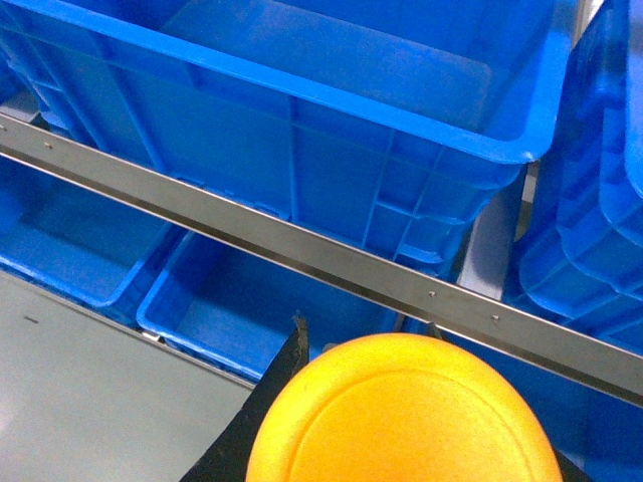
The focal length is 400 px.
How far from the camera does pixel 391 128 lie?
0.22m

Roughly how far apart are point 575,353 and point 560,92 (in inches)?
8.70

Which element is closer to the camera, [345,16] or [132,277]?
[345,16]

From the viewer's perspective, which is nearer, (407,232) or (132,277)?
(407,232)

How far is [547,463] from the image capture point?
2.40 inches

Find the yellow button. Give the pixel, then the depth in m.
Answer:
(402, 416), 0.068 m

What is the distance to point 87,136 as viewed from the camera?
37.5 cm

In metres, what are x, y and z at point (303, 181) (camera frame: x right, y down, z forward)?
(-0.018, -0.051, 0.300)

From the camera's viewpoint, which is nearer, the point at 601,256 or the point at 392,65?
the point at 601,256

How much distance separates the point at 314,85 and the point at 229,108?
0.220 ft

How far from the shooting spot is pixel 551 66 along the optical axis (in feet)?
0.80

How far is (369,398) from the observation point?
6.9cm

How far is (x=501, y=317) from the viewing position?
0.34m

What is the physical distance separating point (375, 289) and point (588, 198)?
0.19 m

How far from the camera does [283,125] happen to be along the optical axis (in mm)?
254

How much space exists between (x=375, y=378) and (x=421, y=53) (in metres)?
0.51

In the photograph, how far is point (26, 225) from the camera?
0.92 metres

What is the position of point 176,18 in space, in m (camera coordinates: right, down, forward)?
(-0.194, -0.296, 0.512)
